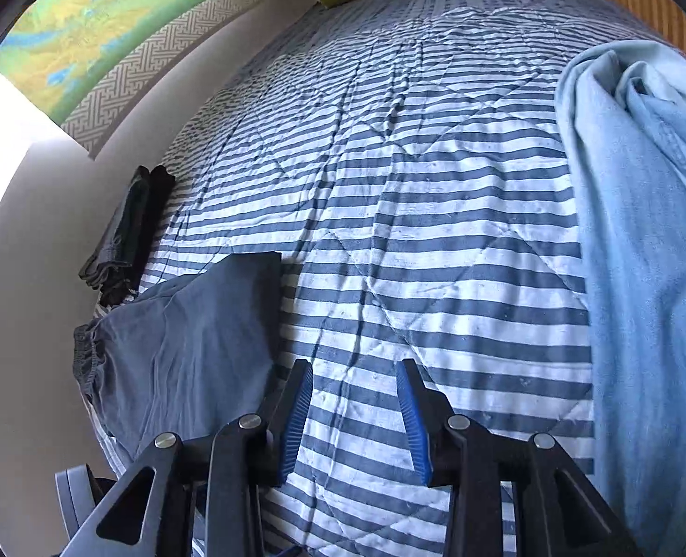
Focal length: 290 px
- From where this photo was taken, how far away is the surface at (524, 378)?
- Around 129 mm.
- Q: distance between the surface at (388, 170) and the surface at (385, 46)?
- Around 314 mm.
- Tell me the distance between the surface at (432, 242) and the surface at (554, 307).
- Around 92 mm.
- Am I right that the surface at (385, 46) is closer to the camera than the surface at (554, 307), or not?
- No.
